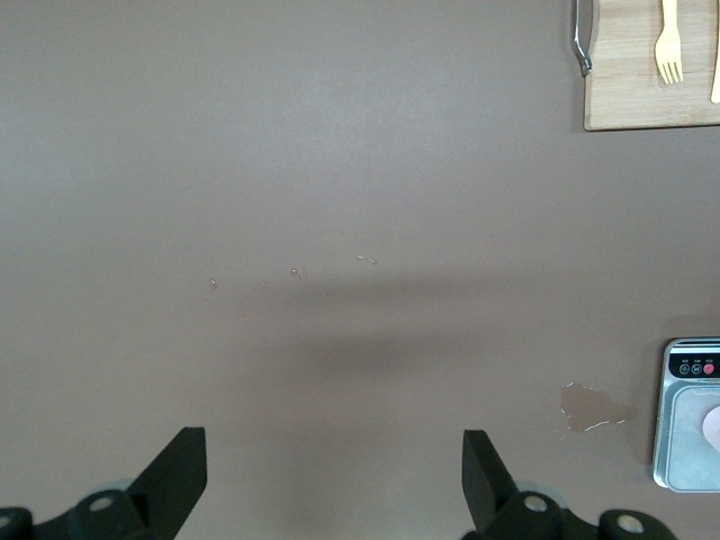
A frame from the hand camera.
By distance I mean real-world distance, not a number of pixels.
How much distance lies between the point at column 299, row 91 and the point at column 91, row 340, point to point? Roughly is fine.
About 16 in, straight-line.
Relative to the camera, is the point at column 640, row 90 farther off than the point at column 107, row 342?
no
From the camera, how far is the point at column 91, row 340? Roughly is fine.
About 22 in.
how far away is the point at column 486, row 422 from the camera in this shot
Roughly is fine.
Roughly 23 in.
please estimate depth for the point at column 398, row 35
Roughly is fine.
The point at column 398, row 35 sits about 19 in away.
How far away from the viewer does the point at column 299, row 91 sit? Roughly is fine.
Somewhere near 20 in.
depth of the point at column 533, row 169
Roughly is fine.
I'd estimate 20 in.
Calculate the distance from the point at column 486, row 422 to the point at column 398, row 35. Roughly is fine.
That's roughly 19 in.
